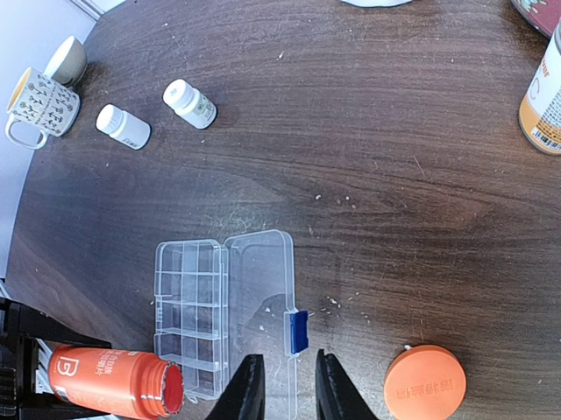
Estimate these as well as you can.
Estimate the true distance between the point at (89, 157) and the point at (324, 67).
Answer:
34.0 centimeters.
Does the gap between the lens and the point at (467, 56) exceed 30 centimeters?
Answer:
No.
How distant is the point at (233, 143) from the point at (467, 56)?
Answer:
22.1 centimeters.
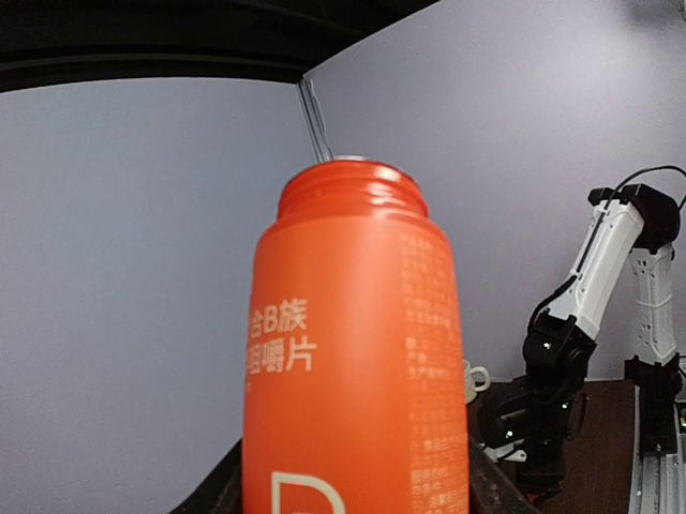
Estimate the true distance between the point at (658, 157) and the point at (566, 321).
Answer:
48.3 centimeters.
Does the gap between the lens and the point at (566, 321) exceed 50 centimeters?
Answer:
No.
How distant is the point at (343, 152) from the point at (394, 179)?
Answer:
98.2 centimeters.
